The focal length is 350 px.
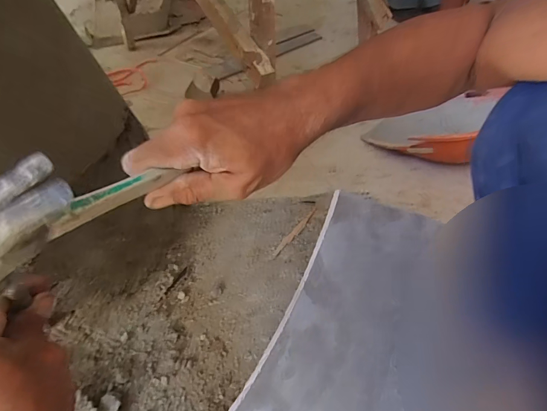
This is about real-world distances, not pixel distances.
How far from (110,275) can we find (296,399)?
0.814ft

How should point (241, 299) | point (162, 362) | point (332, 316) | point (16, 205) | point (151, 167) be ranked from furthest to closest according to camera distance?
point (241, 299) → point (162, 362) → point (332, 316) → point (151, 167) → point (16, 205)

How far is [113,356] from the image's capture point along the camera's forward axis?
0.43 meters

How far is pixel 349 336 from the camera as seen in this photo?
39.2 centimetres

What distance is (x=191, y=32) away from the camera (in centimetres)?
174.8

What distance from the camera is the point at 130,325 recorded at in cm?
45.5

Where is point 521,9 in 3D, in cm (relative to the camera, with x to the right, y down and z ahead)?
(20.2, -15.9, 28.7)

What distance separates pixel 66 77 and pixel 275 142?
18.0 centimetres

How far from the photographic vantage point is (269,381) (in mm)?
322

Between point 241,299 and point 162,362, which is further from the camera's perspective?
point 241,299

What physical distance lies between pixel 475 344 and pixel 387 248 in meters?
0.15

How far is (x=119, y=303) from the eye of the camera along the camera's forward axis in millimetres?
442

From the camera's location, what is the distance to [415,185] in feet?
3.32

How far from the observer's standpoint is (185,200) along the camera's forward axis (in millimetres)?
261

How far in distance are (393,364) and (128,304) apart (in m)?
0.34

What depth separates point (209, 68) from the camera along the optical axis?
4.895 ft

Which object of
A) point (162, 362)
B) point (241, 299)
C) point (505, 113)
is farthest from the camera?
point (241, 299)

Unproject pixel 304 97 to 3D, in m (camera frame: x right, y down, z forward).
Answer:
(0.023, -0.081, 0.266)

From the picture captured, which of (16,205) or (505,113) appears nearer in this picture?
(16,205)

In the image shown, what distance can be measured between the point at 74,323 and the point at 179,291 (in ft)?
0.42

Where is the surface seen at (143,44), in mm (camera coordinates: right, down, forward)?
(-607, -754, 1652)

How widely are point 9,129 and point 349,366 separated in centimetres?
37.4
